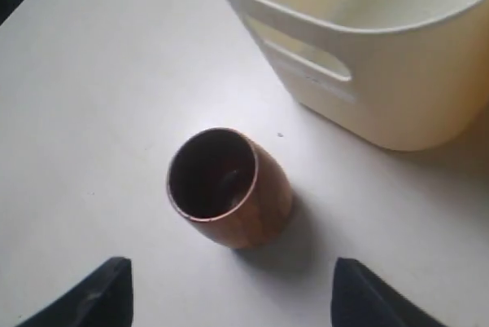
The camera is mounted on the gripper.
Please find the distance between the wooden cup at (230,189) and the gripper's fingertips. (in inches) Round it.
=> 8
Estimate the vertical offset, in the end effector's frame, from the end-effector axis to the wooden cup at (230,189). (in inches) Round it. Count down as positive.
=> 2
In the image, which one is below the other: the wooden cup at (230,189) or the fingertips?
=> the fingertips
